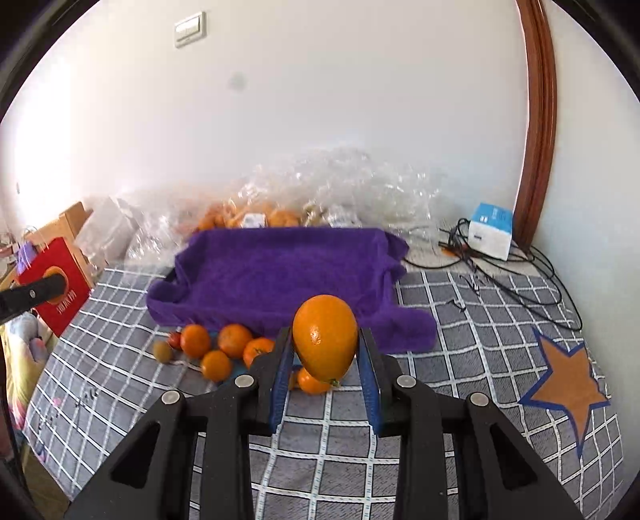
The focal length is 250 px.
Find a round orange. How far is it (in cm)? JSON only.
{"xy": [325, 325], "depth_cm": 10.2}
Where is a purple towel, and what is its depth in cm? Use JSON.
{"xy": [252, 279], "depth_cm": 36.1}
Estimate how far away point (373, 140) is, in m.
0.45
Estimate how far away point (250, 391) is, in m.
0.07
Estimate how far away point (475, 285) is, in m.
0.33
